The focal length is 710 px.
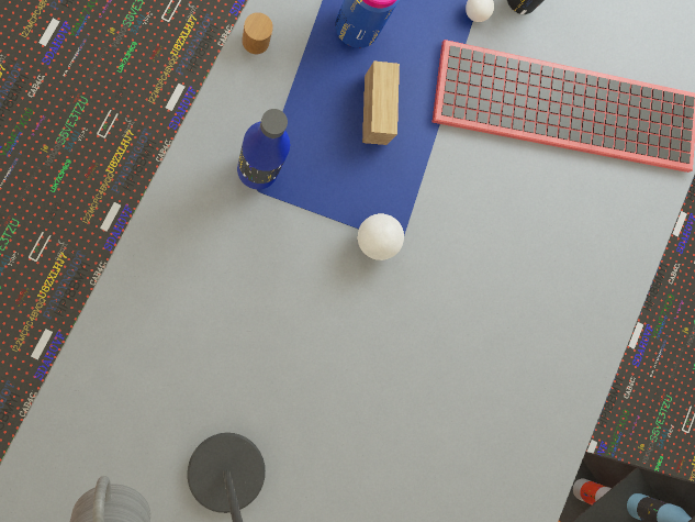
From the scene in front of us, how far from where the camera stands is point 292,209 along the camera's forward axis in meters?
1.046

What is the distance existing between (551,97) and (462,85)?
0.477 ft

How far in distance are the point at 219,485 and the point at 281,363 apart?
187 mm

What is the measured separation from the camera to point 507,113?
1113 mm

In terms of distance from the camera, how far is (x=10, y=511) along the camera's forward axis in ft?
3.024

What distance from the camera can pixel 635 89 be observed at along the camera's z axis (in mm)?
1163

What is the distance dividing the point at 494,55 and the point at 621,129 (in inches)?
9.23

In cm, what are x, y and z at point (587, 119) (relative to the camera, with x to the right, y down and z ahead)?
(37.5, -22.2, 114.0)

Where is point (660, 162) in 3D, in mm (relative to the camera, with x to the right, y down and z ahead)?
(495, -157, 1161)

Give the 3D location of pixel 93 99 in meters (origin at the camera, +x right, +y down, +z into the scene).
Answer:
(-0.685, -0.436, 1.899)

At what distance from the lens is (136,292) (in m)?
0.987

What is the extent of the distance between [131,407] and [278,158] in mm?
398

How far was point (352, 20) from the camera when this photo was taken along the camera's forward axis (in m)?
1.012

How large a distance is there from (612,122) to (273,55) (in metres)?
0.540

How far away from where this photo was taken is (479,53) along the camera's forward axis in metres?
1.114

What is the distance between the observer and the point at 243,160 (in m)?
0.940

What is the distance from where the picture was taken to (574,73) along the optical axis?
1144 mm
